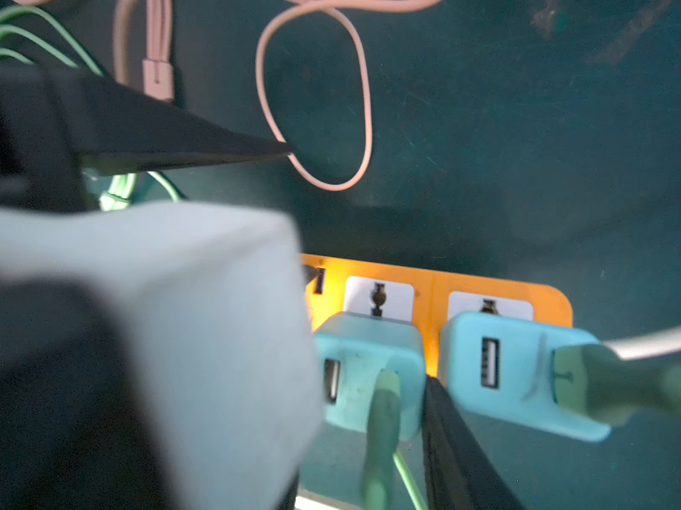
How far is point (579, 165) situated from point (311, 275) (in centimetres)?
16.6

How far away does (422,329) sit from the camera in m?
0.125

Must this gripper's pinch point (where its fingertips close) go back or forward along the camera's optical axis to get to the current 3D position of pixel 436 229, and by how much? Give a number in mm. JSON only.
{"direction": "forward", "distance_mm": 83}

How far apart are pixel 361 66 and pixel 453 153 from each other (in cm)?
7.5

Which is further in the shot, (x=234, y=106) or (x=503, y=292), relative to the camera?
(x=234, y=106)

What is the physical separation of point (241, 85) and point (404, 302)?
0.165 m

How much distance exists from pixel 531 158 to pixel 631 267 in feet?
0.283

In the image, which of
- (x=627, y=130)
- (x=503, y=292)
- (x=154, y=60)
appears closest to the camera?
(x=503, y=292)

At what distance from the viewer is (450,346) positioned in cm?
9.6

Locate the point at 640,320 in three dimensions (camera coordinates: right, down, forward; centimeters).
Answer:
(18.5, 3.8, 17.0)

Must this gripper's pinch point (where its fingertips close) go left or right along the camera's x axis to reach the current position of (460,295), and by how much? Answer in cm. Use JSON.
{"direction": "right", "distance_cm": 4.7}

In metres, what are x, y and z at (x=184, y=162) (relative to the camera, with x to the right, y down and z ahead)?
(-0.056, -0.031, 0.105)

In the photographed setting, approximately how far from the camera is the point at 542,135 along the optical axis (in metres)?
0.160

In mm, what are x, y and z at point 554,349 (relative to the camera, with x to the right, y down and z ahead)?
(67, 27, 88)

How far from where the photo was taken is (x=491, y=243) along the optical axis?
0.580 feet

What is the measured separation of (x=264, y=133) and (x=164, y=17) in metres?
0.093

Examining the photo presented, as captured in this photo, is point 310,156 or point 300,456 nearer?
point 300,456

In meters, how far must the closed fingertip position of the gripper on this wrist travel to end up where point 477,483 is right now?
0.046

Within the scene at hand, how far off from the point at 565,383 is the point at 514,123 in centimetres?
13.8

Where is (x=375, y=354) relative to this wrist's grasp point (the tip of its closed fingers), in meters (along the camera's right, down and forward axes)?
(0.007, -0.015, -0.002)

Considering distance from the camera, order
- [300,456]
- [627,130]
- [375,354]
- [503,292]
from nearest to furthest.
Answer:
[300,456]
[375,354]
[503,292]
[627,130]

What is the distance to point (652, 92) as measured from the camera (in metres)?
0.146

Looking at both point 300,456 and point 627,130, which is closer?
point 300,456

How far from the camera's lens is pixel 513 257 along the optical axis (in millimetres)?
176

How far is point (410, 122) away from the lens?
0.171 m

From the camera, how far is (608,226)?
0.535 feet

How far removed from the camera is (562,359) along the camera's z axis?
8.4 cm
